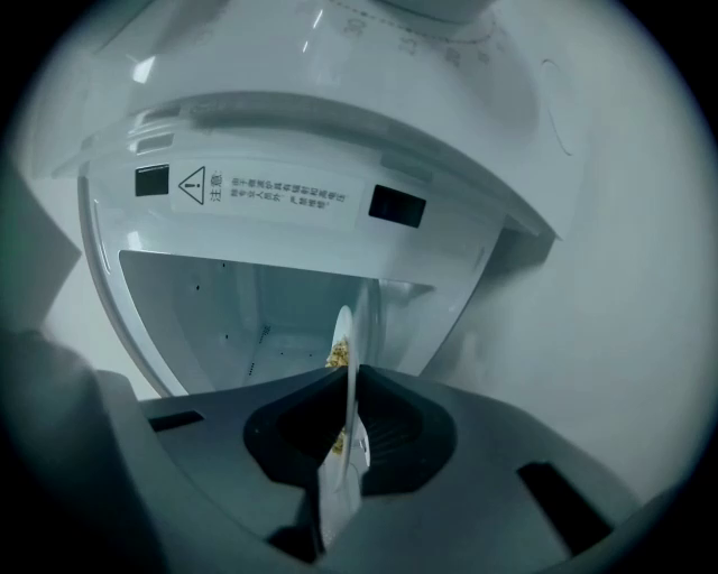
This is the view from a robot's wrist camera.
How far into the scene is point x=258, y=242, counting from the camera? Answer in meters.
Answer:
0.062 m
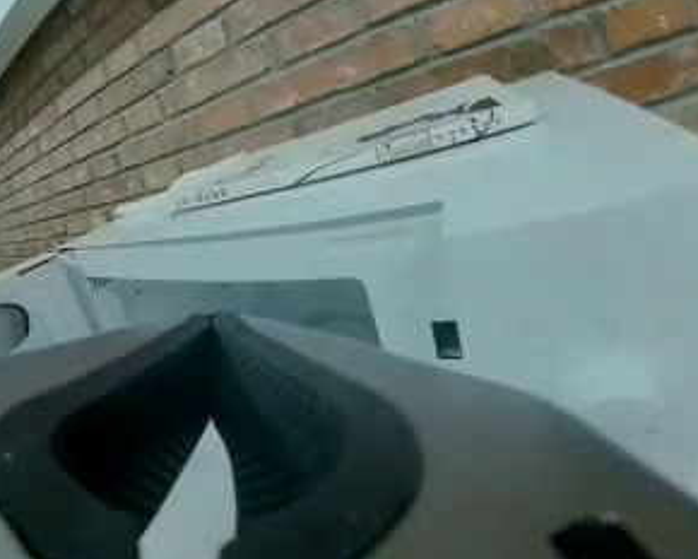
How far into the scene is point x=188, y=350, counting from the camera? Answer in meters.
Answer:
0.100 m
